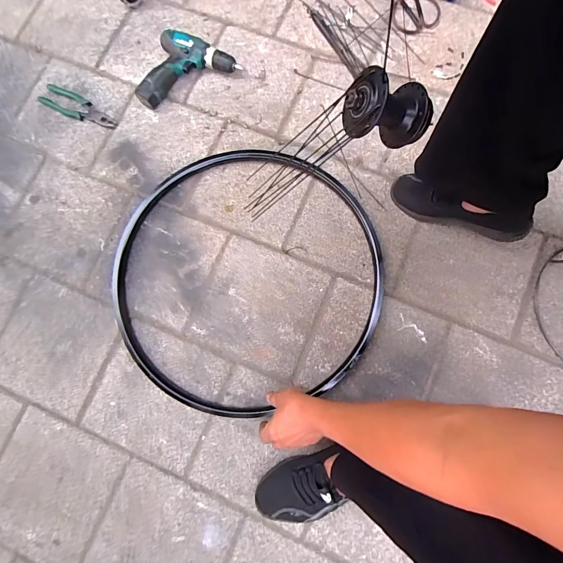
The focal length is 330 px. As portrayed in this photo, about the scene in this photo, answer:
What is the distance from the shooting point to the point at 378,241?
0.722 meters

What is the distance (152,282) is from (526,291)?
78.5 centimetres

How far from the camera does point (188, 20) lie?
2.779 ft

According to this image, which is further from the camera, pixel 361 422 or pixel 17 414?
pixel 17 414

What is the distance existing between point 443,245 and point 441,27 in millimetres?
557

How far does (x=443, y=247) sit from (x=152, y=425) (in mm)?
707

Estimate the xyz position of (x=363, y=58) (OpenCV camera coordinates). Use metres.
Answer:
(0.199, -0.541, 0.811)

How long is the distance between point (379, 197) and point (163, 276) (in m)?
0.508

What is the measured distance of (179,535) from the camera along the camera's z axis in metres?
0.631

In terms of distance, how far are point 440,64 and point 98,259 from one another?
3.022 ft

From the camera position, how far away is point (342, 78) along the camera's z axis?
813 millimetres

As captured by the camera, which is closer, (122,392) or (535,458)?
(535,458)

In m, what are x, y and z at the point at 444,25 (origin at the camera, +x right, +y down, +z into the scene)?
(0.401, -0.628, 0.822)

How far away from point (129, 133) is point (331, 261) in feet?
1.886

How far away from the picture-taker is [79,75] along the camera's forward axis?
32.32 inches

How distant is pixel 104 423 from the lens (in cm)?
67.6

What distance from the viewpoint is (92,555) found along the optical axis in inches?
24.89

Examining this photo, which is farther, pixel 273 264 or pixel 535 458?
pixel 273 264

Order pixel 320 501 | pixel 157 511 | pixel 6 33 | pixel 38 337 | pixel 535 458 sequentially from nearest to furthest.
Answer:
pixel 535 458 → pixel 320 501 → pixel 157 511 → pixel 38 337 → pixel 6 33

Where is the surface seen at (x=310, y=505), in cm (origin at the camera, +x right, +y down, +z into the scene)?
(5.1, 39.0, 58.1)

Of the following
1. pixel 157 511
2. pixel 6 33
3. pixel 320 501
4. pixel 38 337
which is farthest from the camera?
pixel 6 33

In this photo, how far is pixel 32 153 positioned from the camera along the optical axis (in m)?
0.800

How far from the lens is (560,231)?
0.704m
